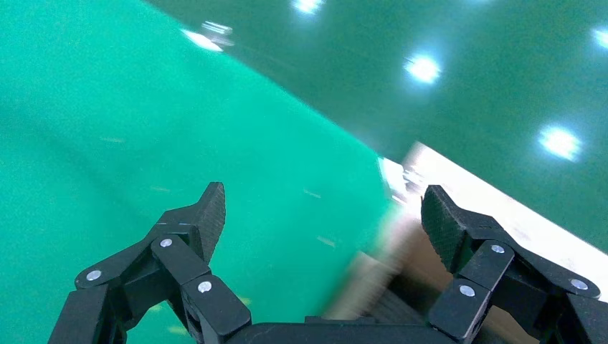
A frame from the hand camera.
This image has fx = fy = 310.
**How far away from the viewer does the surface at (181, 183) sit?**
49.5 centimetres, roughly.

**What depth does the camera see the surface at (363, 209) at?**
Its depth is about 46.2 centimetres.

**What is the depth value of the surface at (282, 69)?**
It's about 54.9 centimetres away.

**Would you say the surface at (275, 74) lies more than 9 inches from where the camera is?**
yes

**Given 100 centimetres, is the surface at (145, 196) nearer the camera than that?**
yes

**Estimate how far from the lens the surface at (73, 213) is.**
Depth: 49.2 centimetres.

